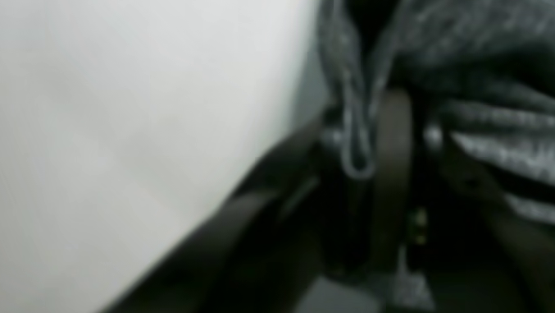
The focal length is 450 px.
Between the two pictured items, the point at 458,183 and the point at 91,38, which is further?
the point at 91,38

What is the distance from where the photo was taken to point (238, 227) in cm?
7.5

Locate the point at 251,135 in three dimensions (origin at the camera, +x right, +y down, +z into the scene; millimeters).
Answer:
(-9, -8, 179)

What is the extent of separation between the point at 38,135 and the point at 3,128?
0.043ft

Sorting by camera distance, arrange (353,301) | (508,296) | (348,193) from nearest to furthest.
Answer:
1. (508,296)
2. (348,193)
3. (353,301)

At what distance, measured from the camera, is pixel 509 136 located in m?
0.137

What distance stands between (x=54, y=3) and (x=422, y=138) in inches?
6.39

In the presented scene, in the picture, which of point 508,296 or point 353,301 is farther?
point 353,301

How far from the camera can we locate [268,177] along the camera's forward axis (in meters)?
0.088

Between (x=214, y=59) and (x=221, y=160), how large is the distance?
0.040 meters

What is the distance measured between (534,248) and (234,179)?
0.127m

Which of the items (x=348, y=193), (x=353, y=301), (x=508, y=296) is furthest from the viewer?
(x=353, y=301)

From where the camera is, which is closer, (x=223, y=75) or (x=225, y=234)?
(x=225, y=234)

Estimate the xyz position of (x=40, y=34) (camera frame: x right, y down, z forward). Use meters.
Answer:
(-0.089, -0.048, 0.192)

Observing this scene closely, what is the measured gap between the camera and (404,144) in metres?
0.096

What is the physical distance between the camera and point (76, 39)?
19.0 centimetres

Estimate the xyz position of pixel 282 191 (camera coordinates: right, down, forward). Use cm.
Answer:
(0.1, 0.6, 8.3)

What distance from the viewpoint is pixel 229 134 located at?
179 millimetres

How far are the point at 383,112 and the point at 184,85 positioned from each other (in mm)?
103

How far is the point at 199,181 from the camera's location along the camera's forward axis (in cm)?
17.9

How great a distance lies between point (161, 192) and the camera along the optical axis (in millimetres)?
180

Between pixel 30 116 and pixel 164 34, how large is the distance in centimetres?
5.8

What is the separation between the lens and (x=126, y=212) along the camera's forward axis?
181 mm
